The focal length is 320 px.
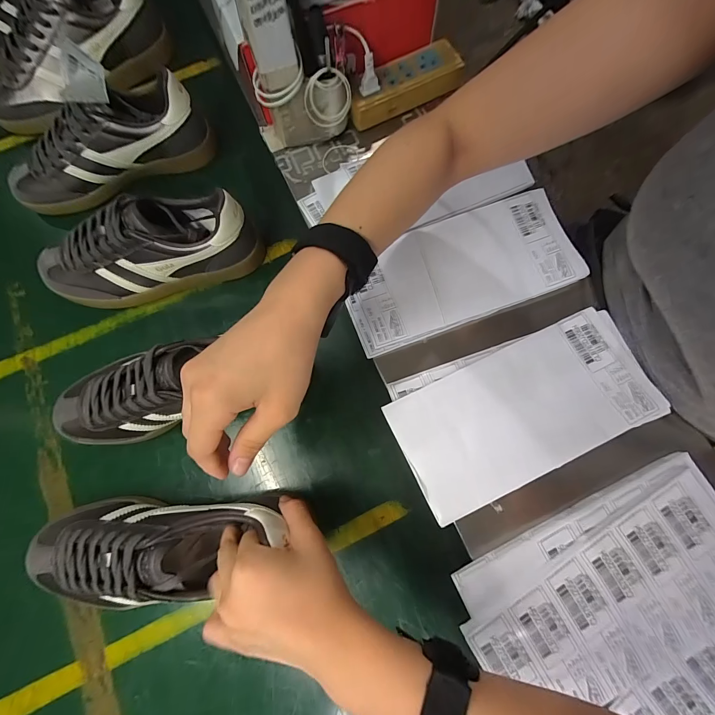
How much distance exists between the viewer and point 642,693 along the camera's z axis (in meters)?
0.277

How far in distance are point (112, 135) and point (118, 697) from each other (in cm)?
60.9

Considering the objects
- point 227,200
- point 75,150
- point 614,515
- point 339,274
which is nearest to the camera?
point 339,274

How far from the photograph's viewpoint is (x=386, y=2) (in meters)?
0.374

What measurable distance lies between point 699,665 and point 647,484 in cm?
15.1

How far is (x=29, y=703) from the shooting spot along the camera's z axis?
0.316 m

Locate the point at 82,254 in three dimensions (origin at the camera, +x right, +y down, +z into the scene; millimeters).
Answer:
(-313, -117, 369)

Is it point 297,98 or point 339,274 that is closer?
point 339,274

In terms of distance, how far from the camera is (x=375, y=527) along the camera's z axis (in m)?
0.343

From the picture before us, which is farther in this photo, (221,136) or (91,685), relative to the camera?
(221,136)

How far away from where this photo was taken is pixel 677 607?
11.04 inches

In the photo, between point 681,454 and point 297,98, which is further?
point 297,98

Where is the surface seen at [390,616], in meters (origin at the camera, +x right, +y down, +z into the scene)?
(0.033, 0.258, 0.323)

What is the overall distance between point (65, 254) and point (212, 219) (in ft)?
0.568

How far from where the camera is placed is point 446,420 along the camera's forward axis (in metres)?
0.317

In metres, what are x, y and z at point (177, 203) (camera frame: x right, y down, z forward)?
(-0.206, -0.176, 0.371)

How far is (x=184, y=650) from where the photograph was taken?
32.2 centimetres

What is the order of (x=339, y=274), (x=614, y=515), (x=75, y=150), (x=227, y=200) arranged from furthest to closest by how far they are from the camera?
(x=75, y=150), (x=227, y=200), (x=614, y=515), (x=339, y=274)

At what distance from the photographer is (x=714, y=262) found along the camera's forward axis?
0.174 metres

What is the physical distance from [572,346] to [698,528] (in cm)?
18.9

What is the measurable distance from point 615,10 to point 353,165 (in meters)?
0.276

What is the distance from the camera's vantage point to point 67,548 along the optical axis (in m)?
0.290

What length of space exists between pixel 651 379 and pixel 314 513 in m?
0.367
